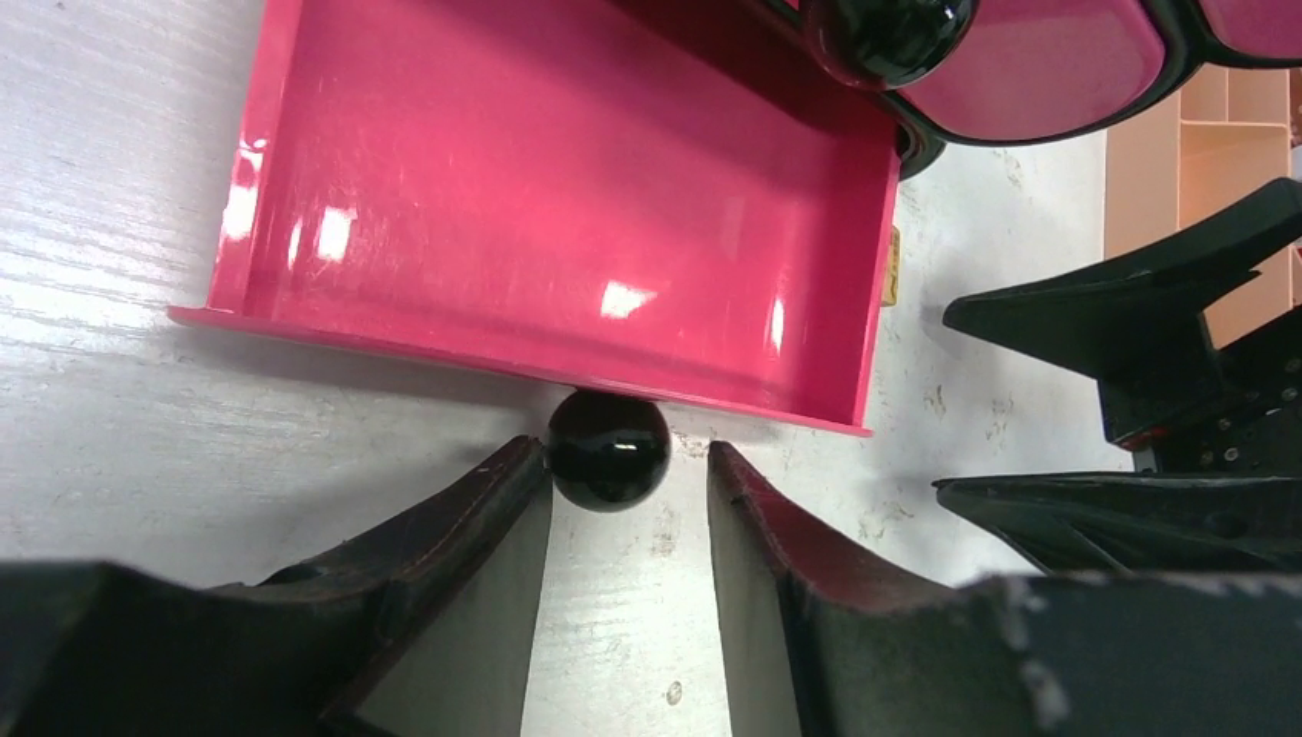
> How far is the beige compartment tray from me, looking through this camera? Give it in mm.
Approximately 480 millimetres
